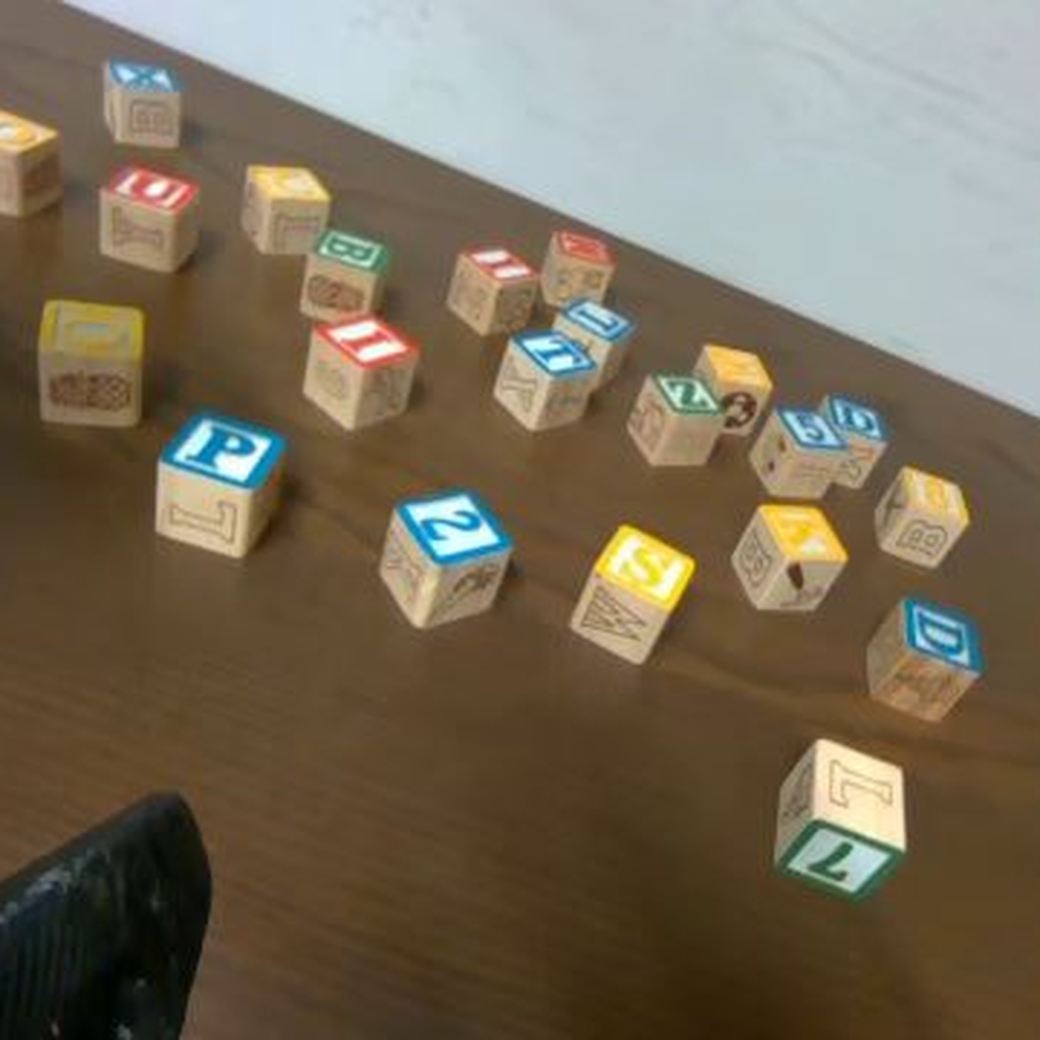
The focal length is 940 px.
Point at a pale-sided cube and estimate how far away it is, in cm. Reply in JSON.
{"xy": [842, 827], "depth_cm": 26.9}
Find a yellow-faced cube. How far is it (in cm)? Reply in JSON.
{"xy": [642, 573], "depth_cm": 31.9}
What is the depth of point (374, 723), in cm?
27.5
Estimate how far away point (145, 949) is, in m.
0.08
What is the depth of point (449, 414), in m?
0.40
